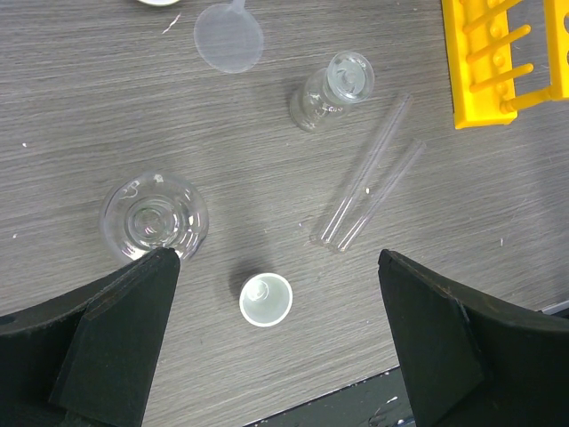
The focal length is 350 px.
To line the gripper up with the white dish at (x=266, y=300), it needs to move 13 mm left.
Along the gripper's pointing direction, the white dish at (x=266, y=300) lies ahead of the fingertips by 57 mm.
